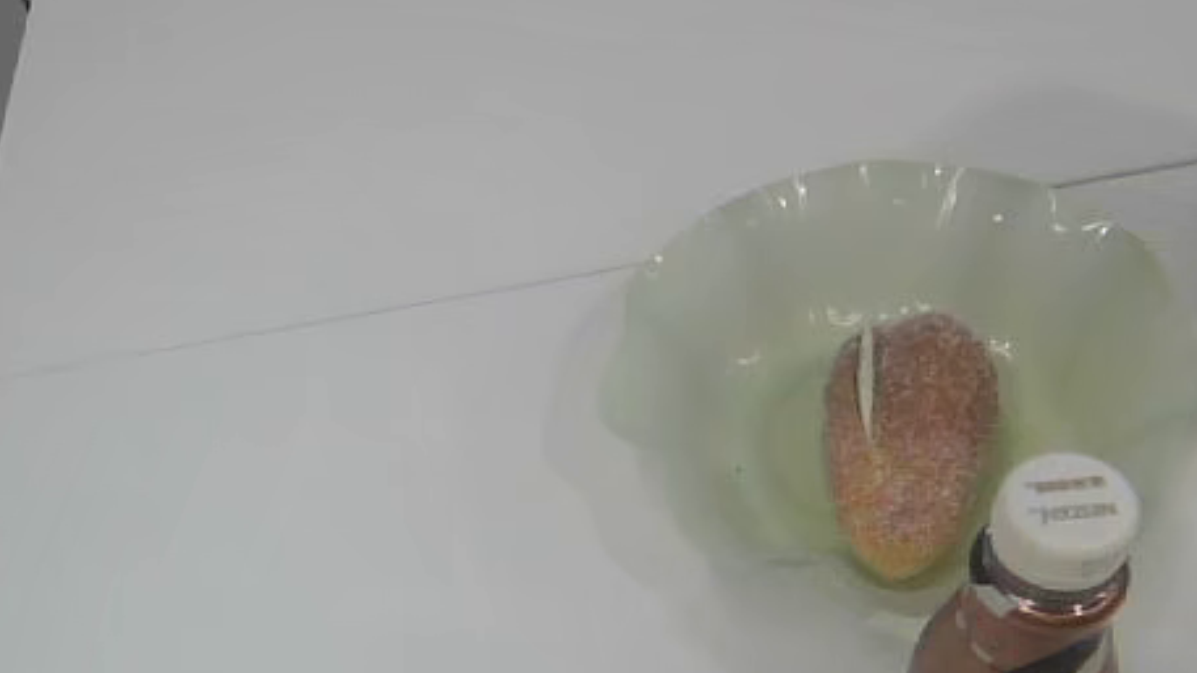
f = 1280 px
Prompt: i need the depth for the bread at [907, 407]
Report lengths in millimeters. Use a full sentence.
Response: In camera coordinates, the bread at [907, 407] has a depth of 461 millimeters.

